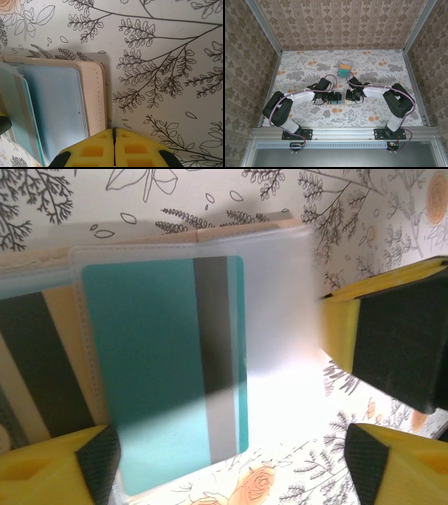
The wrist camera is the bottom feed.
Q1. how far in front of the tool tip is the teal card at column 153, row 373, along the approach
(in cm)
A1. It's 1.4 cm.

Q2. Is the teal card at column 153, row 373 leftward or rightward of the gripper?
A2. I'm going with left.

